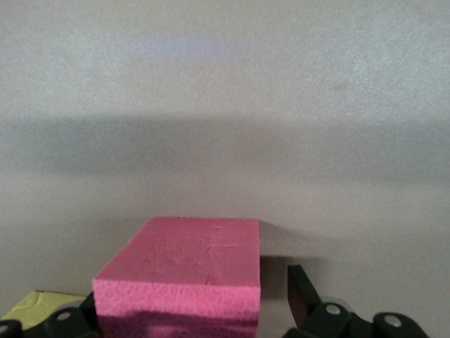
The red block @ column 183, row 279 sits 6.9 centimeters from the gripper's fingertips.
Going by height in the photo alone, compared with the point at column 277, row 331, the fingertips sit higher.
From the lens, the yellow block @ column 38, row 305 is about 16.8 centimeters away.
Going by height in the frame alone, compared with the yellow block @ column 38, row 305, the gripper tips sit higher.
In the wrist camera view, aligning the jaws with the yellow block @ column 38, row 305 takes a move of 10.7 centimeters left and 2.5 centimeters down.
